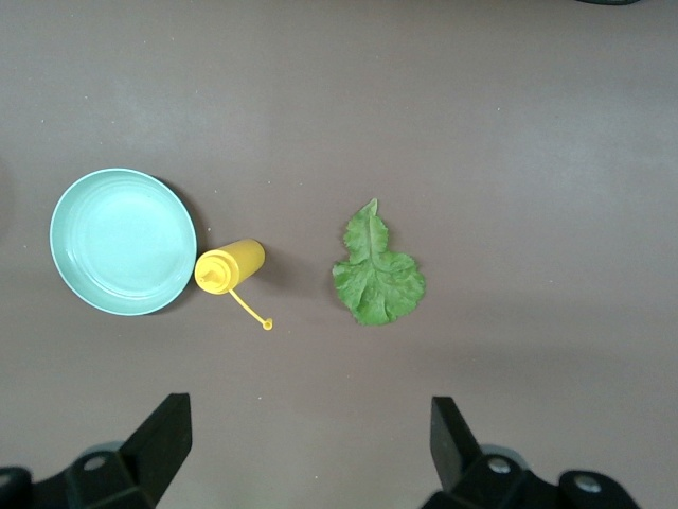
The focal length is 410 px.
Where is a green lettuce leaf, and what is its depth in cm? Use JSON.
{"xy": [379, 285], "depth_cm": 56.2}
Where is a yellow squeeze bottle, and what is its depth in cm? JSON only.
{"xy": [222, 267], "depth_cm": 41.9}
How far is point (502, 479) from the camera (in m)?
0.098
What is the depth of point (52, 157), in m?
0.556
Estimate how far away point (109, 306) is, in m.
0.563
